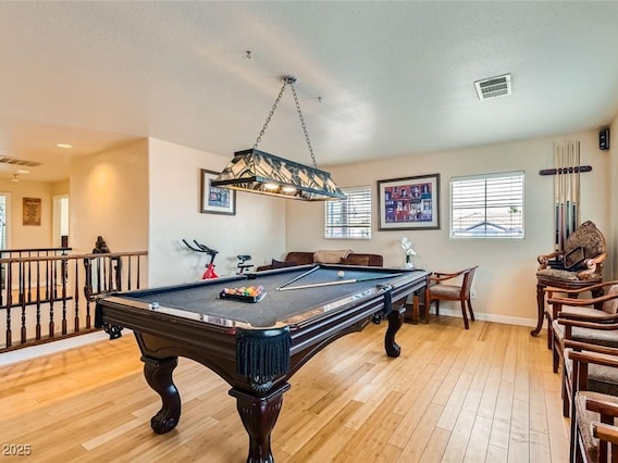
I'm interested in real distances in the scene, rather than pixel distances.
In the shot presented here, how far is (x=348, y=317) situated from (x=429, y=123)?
276 cm

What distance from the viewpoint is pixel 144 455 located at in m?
1.87

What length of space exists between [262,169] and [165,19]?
1.10 metres

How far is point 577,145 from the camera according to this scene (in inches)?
158

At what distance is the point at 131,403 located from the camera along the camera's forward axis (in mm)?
2462

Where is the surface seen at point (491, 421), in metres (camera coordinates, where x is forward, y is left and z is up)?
(2.17, -1.24, -1.29)

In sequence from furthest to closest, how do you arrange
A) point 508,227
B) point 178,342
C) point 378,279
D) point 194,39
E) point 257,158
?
1. point 508,227
2. point 378,279
3. point 257,158
4. point 194,39
5. point 178,342

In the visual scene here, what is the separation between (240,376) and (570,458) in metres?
1.76

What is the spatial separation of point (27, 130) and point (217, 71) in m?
3.15

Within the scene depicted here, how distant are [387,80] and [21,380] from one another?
13.4ft

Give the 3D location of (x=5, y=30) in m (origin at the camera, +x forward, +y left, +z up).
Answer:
(2.10, 1.91, 1.27)

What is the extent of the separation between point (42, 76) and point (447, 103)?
355cm

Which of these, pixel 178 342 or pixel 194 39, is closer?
pixel 178 342

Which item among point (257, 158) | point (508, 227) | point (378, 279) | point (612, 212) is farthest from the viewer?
point (508, 227)

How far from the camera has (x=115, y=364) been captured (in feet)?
10.6

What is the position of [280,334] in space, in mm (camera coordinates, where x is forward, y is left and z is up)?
(1379, 121, -436)

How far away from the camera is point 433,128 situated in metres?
3.89

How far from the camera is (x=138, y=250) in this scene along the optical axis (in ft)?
14.9

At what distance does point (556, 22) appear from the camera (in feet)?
6.33

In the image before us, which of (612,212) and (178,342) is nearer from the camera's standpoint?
(178,342)

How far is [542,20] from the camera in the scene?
191cm

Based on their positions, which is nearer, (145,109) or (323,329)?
(323,329)

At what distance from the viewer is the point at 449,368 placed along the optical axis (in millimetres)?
3013
